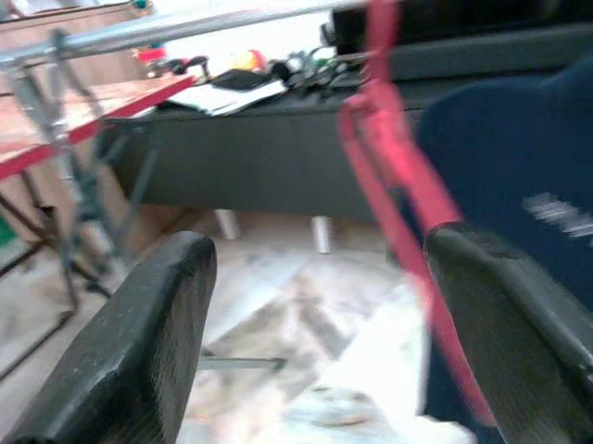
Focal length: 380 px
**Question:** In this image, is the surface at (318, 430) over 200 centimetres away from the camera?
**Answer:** No

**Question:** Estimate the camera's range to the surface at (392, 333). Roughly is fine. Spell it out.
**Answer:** One hundred two centimetres

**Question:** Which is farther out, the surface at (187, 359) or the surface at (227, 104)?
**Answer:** The surface at (227, 104)

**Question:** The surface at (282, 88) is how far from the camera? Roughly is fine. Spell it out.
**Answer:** One hundred four centimetres

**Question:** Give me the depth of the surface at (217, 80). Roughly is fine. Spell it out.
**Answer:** One hundred ten centimetres

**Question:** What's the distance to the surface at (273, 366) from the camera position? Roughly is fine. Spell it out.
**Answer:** Ninety-nine centimetres

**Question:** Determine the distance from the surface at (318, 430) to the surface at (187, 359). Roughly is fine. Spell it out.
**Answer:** Eighty-nine centimetres

